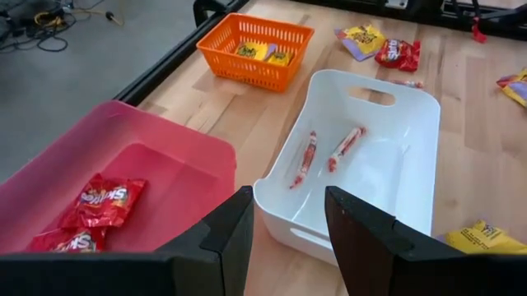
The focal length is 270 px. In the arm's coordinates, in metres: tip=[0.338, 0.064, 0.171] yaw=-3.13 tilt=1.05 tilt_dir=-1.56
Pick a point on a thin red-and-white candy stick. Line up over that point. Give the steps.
Thin red-and-white candy stick: at (311, 147)
Spot straight below the gripper: (280, 294)
Gap right in the image: about 0.044 m
Gap up in the image: about 0.158 m
Image right, in the arm's axes = (cos(yaw), sin(yaw)) = (cos(-3.13), sin(-3.13)) = (-1.000, -0.012)
Image up, in the arm's axes = (-sin(yaw), cos(yaw)) = (0.012, -1.000)
Move = gap right * image right + gap up * image up = 0.044 * (-1.000, -0.012) + 0.158 * (0.012, -1.000) = (-0.042, -0.159) m
Target = tip + move = (0.338, 0.064) + (-0.042, -0.159) = (0.296, -0.095) m
Distance to move = sqrt((-0.042)^2 + (-0.159)^2) = 0.164 m
Lined up before the move (within 0.02 m)? 0.164 >= 0.02, so no
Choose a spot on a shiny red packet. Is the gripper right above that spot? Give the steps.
Shiny red packet: at (109, 196)
Spot straight below the gripper: (280, 294)
Gap right in the image: about -0.186 m
Gap up in the image: about 0.094 m
Image right, in the arm's axes = (cos(yaw), sin(yaw)) = (cos(-3.13), sin(-3.13)) = (-1.000, -0.012)
Image up, in the arm's axes = (-sin(yaw), cos(yaw)) = (0.012, -1.000)
Move = gap right * image right + gap up * image up = -0.186 * (-1.000, -0.012) + 0.094 * (0.012, -1.000) = (0.187, -0.092) m
Target = tip + move = (0.338, 0.064) + (0.187, -0.092) = (0.525, -0.028) m
Distance to move = sqrt(0.187^2 + (-0.092)^2) = 0.208 m
Lined up (within 0.02 m)? 0.208 >= 0.02, so no
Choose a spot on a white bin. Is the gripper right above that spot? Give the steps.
White bin: at (384, 173)
Spot straight below the gripper: (280, 294)
Gap right in the image: about 0.128 m
Gap up in the image: about 0.126 m
Image right, in the arm's axes = (cos(yaw), sin(yaw)) = (cos(-3.13), sin(-3.13)) = (-1.000, -0.012)
Image up, in the arm's axes = (-sin(yaw), cos(yaw)) = (0.012, -1.000)
Move = gap right * image right + gap up * image up = 0.128 * (-1.000, -0.012) + 0.126 * (0.012, -1.000) = (-0.126, -0.128) m
Target = tip + move = (0.338, 0.064) + (-0.126, -0.128) = (0.212, -0.064) m
Distance to move = sqrt((-0.126)^2 + (-0.128)^2) = 0.180 m
Lined up (within 0.02 m)? 0.180 >= 0.02, so no
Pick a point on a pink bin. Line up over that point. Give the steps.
Pink bin: at (125, 144)
Spot straight below the gripper: (280, 294)
Gap right in the image: about -0.199 m
Gap up in the image: about 0.177 m
Image right, in the arm's axes = (cos(yaw), sin(yaw)) = (cos(-3.13), sin(-3.13)) = (-1.000, -0.012)
Image up, in the arm's axes = (-sin(yaw), cos(yaw)) = (0.012, -1.000)
Move = gap right * image right + gap up * image up = -0.199 * (-1.000, -0.012) + 0.177 * (0.012, -1.000) = (0.201, -0.175) m
Target = tip + move = (0.338, 0.064) + (0.201, -0.175) = (0.539, -0.111) m
Distance to move = sqrt(0.201^2 + (-0.175)^2) = 0.267 m
Lined up before the move (within 0.02 m)? 0.267 >= 0.02, so no
